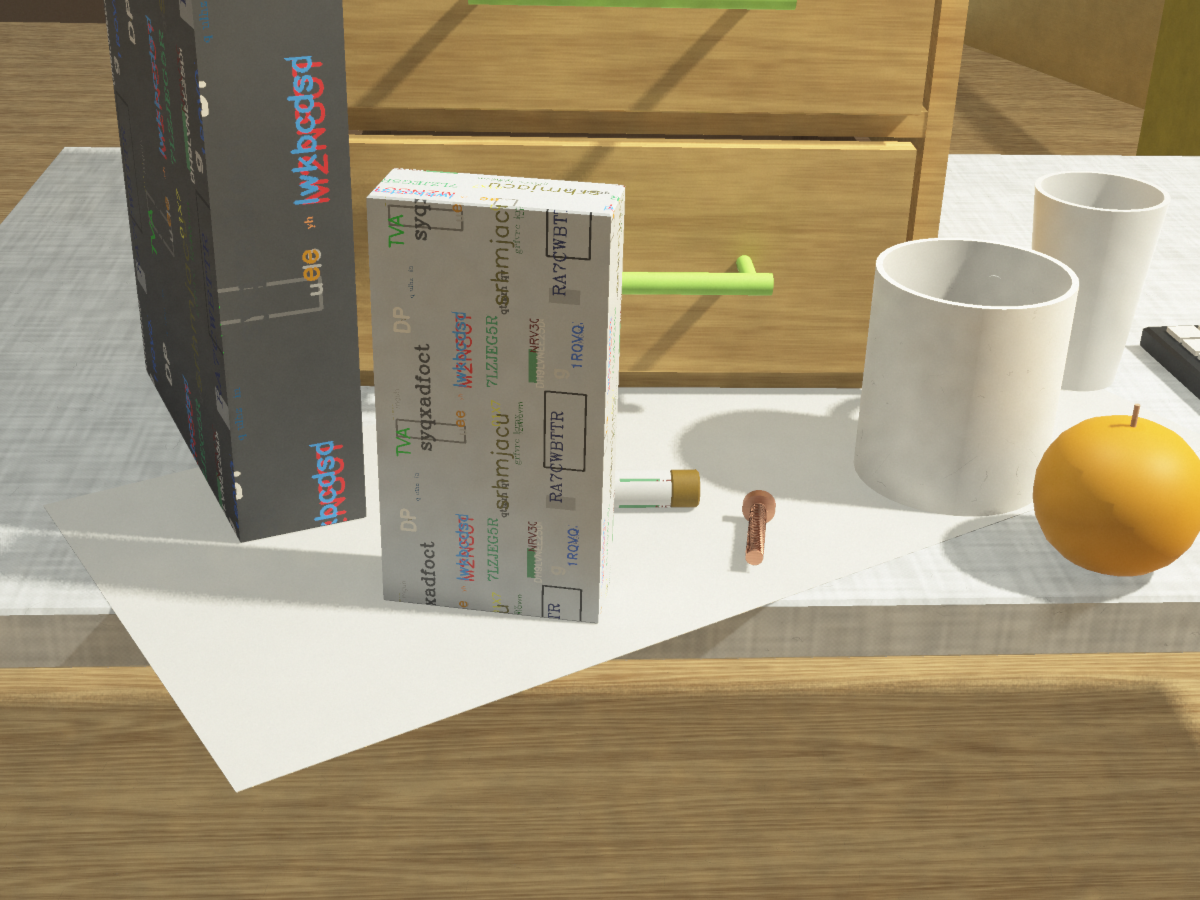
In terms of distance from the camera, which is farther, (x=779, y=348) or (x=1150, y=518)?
(x=779, y=348)

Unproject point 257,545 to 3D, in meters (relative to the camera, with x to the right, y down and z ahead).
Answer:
(-0.150, 0.042, 0.692)

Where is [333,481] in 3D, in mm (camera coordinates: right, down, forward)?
(-118, 14, 700)

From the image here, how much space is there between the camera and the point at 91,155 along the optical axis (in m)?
1.193

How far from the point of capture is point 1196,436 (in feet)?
2.670

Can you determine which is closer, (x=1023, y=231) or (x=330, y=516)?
(x=330, y=516)

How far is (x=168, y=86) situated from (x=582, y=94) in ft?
0.667

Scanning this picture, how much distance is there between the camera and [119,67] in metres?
0.753

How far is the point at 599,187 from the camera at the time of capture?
0.591m

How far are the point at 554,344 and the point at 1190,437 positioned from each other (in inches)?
15.44

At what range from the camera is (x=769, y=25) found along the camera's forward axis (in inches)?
29.59

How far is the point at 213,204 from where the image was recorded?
0.622 metres

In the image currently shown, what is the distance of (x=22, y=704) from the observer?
187.6 centimetres

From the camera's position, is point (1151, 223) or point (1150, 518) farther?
point (1151, 223)

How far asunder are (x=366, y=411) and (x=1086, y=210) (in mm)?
383

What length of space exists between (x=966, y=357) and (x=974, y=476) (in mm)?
60

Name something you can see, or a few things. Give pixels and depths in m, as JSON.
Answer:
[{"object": "mug", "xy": [962, 373], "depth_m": 0.700}, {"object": "box", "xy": [496, 389], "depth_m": 0.602}]

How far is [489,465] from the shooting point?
61.8 centimetres
